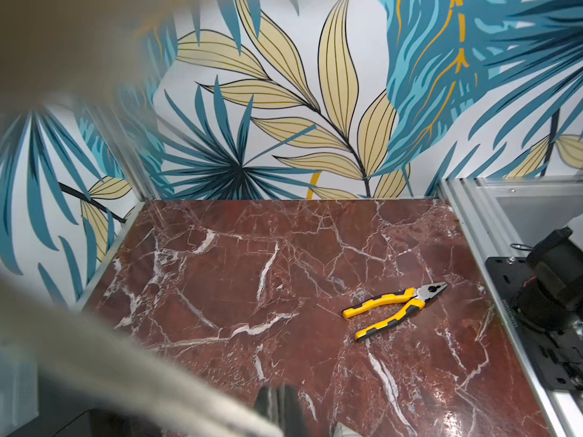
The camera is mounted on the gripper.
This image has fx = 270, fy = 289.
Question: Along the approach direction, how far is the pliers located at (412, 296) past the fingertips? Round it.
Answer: 29 cm

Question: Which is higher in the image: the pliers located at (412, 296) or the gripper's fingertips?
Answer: the pliers located at (412, 296)

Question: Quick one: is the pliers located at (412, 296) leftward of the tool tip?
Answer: no

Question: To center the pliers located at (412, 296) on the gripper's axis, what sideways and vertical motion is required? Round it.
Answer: right by 22 cm / down by 18 cm

